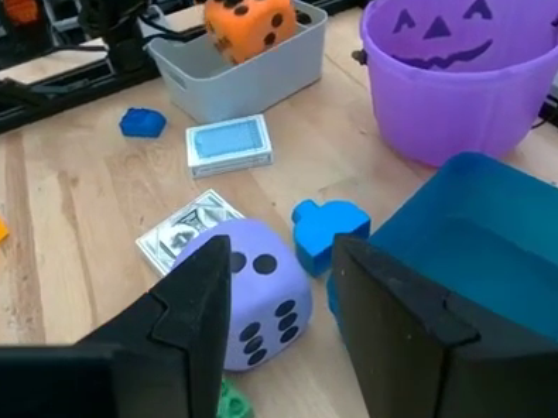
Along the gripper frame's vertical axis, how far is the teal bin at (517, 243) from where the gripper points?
Down 13.3 cm
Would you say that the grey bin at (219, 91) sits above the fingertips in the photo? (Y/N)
Y
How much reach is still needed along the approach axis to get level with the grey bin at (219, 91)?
Roughly 40.9 cm
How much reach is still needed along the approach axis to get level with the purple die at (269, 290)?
Roughly 15.7 cm
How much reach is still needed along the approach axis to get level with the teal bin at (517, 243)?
Roughly 23.9 cm
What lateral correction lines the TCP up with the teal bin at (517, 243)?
Right 22.6 cm
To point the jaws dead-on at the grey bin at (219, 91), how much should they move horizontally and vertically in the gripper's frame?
Left 2.9 cm, down 3.6 cm
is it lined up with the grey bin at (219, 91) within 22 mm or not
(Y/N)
N
